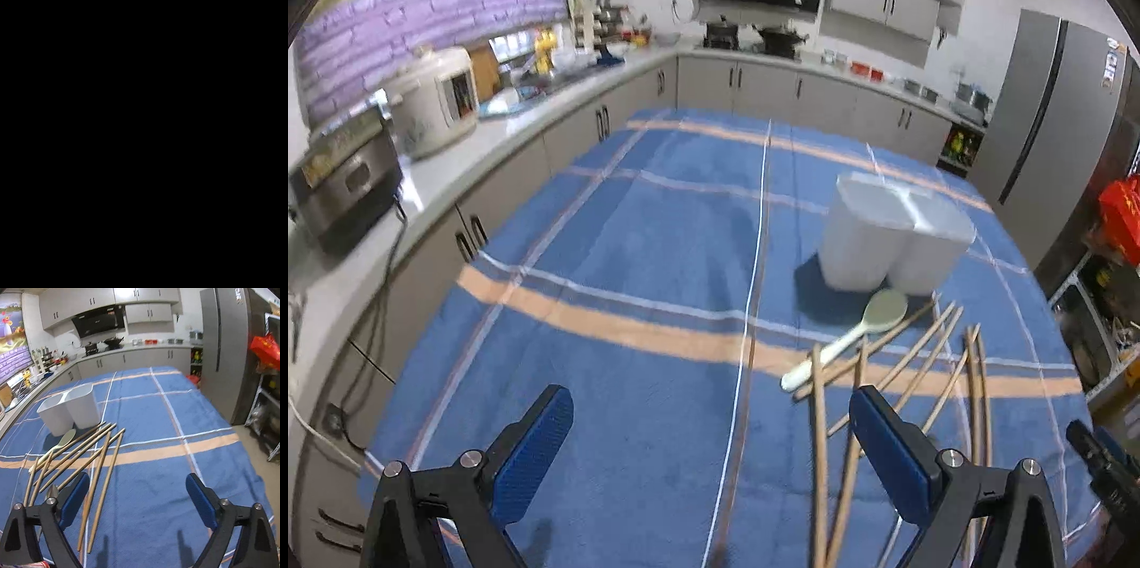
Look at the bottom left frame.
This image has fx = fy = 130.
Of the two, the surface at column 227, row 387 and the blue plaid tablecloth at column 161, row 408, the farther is the surface at column 227, row 387.
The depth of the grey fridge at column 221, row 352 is 1167 mm.
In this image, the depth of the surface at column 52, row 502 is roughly 57 mm.
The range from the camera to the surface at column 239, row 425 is 1356 mm.
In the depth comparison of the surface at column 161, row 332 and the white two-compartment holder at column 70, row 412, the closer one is the white two-compartment holder at column 70, row 412.
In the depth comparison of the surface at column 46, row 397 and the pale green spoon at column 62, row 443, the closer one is the pale green spoon at column 62, row 443.
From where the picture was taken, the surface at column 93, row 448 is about 270 mm away.
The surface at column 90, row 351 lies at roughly 2000 mm from the camera.
